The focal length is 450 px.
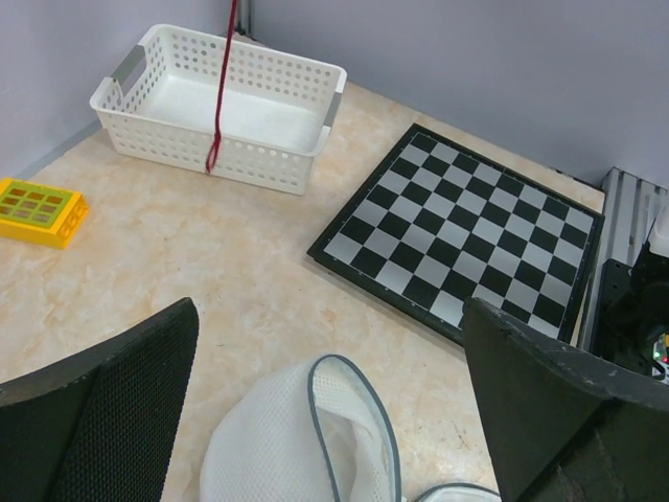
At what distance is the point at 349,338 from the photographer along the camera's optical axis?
51.1cm

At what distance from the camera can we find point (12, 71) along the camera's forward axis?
0.529 m

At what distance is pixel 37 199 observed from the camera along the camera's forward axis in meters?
0.520

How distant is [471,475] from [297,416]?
8.05 inches

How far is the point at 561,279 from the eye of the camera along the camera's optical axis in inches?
22.79

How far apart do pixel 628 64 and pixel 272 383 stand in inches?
26.29

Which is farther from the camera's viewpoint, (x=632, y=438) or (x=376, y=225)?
(x=376, y=225)

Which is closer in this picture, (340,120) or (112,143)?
(112,143)

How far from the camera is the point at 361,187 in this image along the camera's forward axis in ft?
2.040

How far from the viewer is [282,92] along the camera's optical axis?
71.9 cm

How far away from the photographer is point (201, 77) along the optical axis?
2.378ft

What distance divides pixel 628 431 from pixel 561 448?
0.072ft

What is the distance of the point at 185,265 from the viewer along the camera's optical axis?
535 mm

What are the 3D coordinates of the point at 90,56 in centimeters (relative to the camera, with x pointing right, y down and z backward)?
(-34.0, -27.0, -62.0)

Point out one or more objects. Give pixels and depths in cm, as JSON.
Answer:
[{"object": "white basket", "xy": [267, 170], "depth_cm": 59.2}]

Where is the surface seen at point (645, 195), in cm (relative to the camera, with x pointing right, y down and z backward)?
(50.5, -9.1, -73.1)

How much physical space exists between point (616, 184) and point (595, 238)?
170 millimetres

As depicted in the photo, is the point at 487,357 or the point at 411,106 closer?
the point at 487,357
